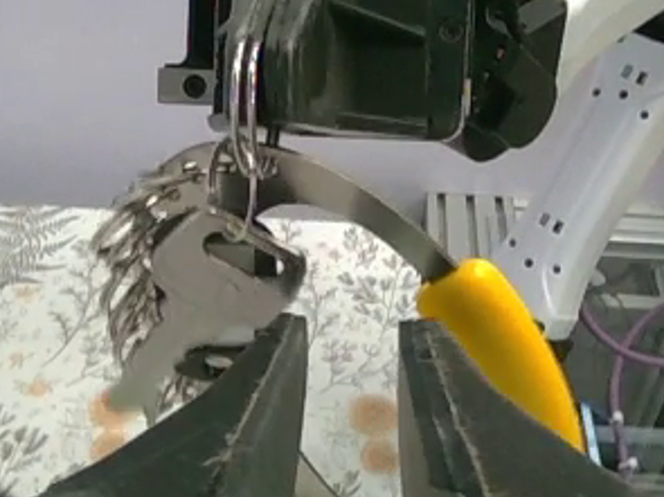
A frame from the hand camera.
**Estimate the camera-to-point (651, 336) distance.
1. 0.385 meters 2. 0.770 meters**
2.

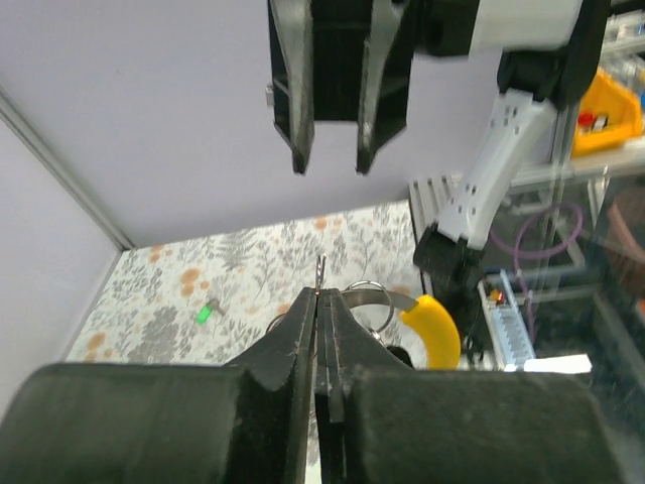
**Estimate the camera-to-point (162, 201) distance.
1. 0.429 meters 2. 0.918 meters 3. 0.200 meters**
2.

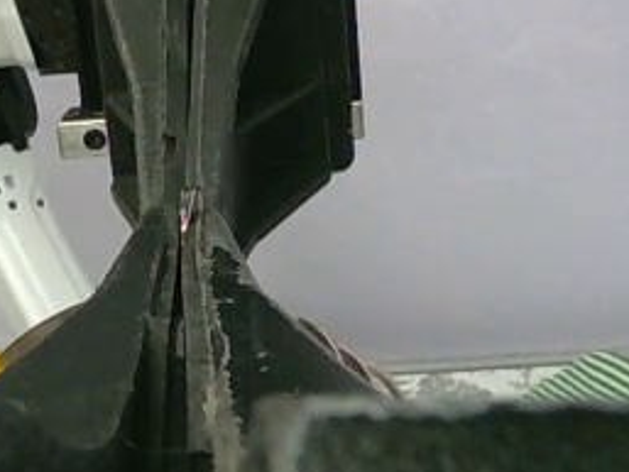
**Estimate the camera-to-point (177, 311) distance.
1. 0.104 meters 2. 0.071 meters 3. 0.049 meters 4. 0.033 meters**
1.

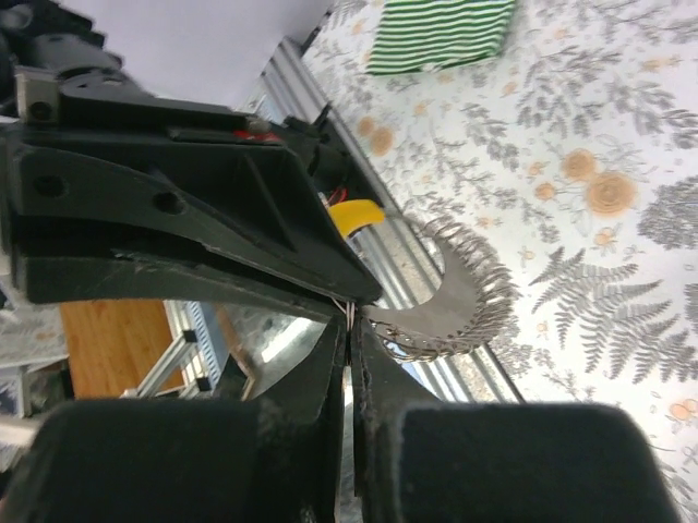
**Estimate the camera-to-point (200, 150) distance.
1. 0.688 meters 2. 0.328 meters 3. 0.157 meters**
3.

